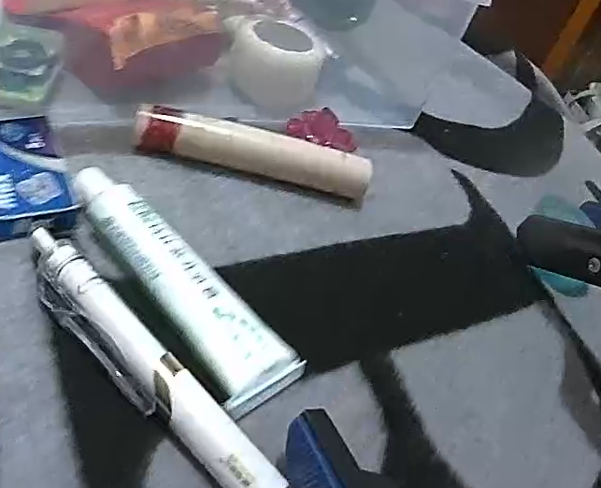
Kindly provide the distance between the spot at pixel [113, 116] and the spot at pixel [584, 93]. I need it in cm. Answer in a sentence. Answer: A string stretched from the spot at pixel [113, 116] to the spot at pixel [584, 93] would measure 163.2 centimeters.
How far off is the spot at pixel [274, 417] from whoever took this picture? I need it in cm. Answer in a sentence. Answer: Along the camera's viewing axis, the spot at pixel [274, 417] is 13.7 centimeters out.
What depth does the camera see the spot at pixel [584, 93] at? I need it in cm. Answer in a sentence. Answer: The camera sees the spot at pixel [584, 93] at a depth of 148.8 centimeters.
From this vantage point, how far off is the spot at pixel [550, 33]? I need it in cm. Answer in a sentence. Answer: The camera sees the spot at pixel [550, 33] at a depth of 202.6 centimeters.
